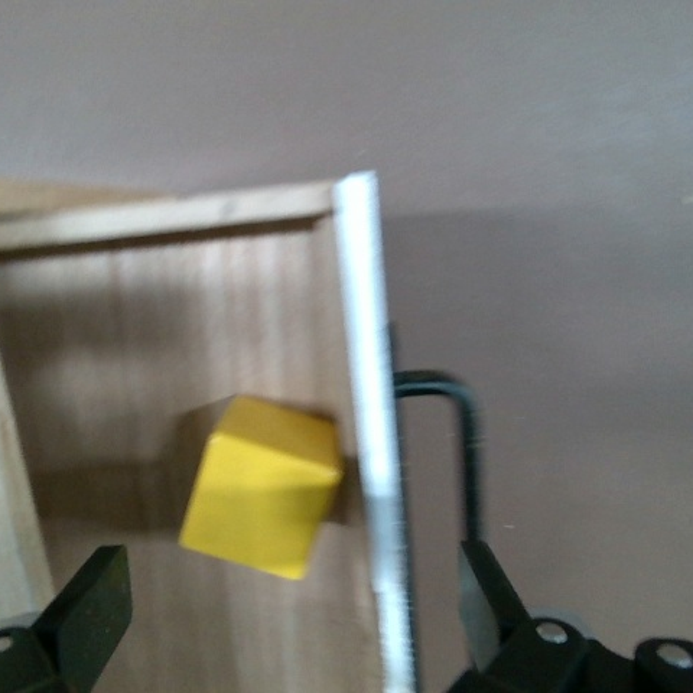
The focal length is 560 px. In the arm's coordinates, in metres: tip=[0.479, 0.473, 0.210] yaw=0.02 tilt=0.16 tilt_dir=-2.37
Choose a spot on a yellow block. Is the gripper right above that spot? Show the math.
Yellow block: at (272, 469)
Spot straight below the gripper: (303, 520)
Error right in the image ≈ -0.010 m
Error up in the image ≈ 0.018 m
Image right, in the arm's axes = (cos(yaw), sin(yaw)) = (cos(0.02), sin(0.02)) = (1.000, 0.020)
Image up, in the arm's axes = (-sin(yaw), cos(yaw)) = (-0.020, 1.000)
Move = error right × image right + error up × image up = -0.010 × (1.000, 0.020) + 0.018 × (-0.020, 1.000) = (-0.010, 0.018) m
Goal = tip + move = (0.479, 0.473) + (-0.010, 0.018) = (0.469, 0.491) m
Distance to move = √((-0.010)² + 0.018²) = 0.021 m
Lined up (within 0.02 m)? 0.021 ≥ 0.02, so no
